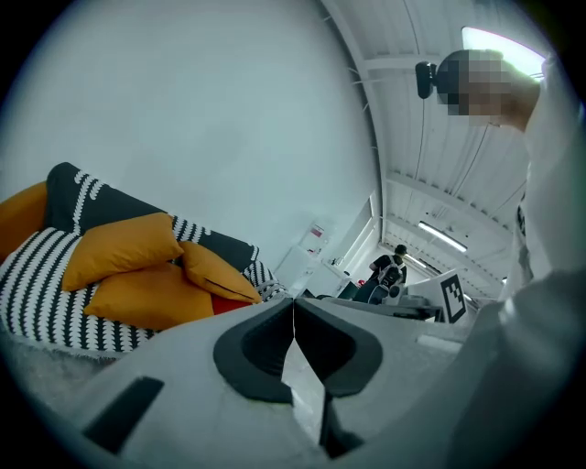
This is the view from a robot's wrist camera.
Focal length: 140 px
the depth at the point at (396,177)?
1) 7.1 ft
2) 12.3 ft
1)
Work out how far the point at (337,243) is from the camera's viewpoint.
1) 4.2 ft
2) 8.2 ft
3) 1.1 ft
4) 2.2 ft
2)
depth from camera for the point at (284,261)
1) 8.6 ft
2) 5.3 ft
2)
please estimate depth for the point at (372,221)
1) 18.0 ft
2) 6.3 ft
3) 8.9 ft
4) 12.7 ft
4)
Which one's further back, the point at (330,272) or the point at (325,226)?
1) the point at (325,226)
2) the point at (330,272)
2)
